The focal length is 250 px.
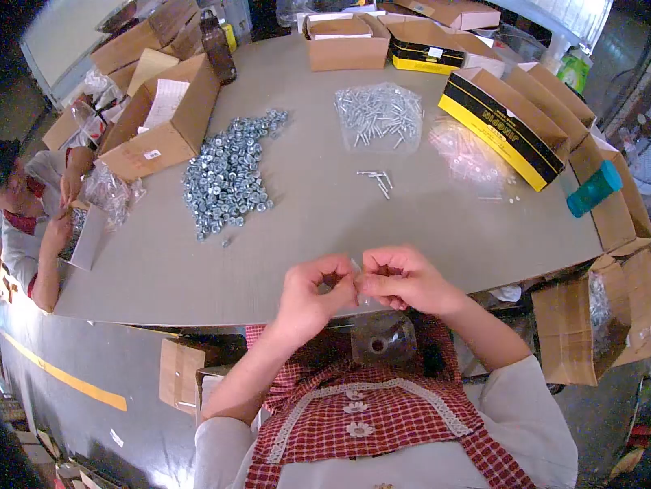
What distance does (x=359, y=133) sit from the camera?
1.518ft

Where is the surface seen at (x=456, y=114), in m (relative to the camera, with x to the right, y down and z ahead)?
(0.280, -0.284, 0.434)

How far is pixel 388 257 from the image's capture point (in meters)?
0.280

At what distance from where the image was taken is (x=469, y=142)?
16.40 inches

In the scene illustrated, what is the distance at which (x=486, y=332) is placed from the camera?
288 mm

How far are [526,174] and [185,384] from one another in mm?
1290

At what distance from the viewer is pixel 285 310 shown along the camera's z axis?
10.68 inches

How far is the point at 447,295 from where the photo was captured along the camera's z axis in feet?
0.907

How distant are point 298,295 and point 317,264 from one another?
4.2cm

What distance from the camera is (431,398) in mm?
229

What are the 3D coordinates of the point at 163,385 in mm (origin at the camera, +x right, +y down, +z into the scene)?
(-708, 594, 776)

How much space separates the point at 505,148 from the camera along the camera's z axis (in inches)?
15.17

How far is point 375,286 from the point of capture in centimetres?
27.3

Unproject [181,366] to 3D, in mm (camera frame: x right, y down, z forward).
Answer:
(-604, 496, 813)
